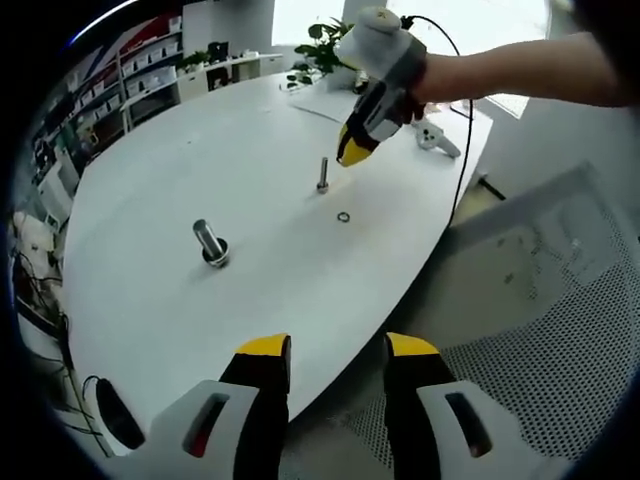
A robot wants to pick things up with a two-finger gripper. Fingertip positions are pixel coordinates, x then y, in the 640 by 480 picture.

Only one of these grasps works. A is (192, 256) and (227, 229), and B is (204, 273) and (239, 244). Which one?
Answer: A

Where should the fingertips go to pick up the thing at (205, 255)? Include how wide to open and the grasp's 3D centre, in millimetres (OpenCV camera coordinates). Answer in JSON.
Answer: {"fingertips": [[196, 261], [222, 224]], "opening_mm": 57, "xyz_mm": [-145, -1, 217]}

